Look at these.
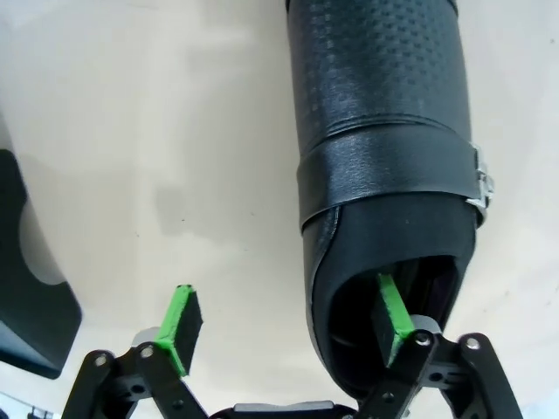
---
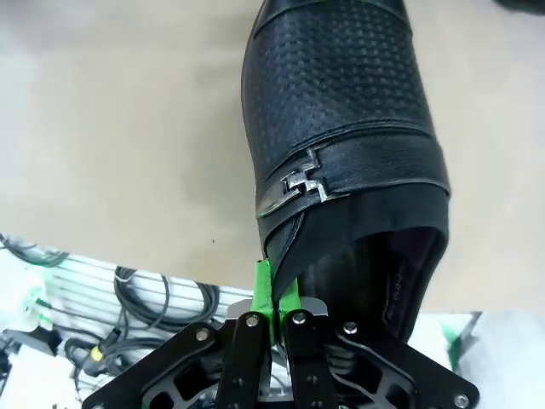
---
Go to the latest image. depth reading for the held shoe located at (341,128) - 4.4 in
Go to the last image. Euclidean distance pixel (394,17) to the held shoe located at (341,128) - 2.8 in
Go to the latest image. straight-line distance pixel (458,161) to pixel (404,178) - 6.2 in
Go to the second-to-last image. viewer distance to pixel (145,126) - 6.5 in
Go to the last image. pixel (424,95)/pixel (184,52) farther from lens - pixel (184,52)
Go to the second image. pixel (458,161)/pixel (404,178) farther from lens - pixel (458,161)
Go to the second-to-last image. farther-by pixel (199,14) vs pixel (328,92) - 1.3 in
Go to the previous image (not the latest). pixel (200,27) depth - 5.5 in
